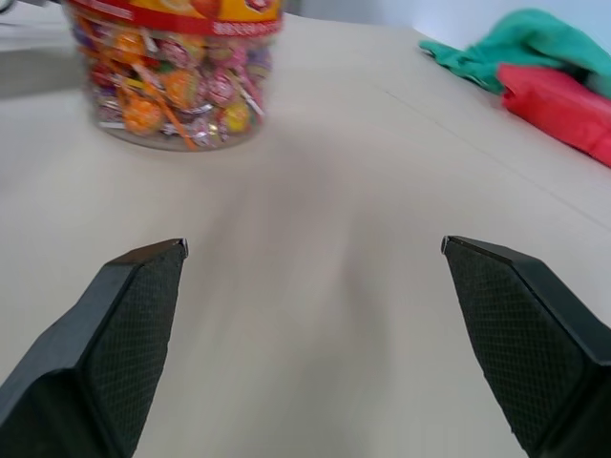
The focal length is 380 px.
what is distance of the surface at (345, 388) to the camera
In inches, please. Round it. 6
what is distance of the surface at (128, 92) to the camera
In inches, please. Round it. 9
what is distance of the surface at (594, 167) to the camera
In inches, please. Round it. 15
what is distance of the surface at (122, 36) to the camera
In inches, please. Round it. 8
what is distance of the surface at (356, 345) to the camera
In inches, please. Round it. 6
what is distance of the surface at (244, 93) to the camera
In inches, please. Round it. 9
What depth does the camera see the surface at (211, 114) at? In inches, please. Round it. 9
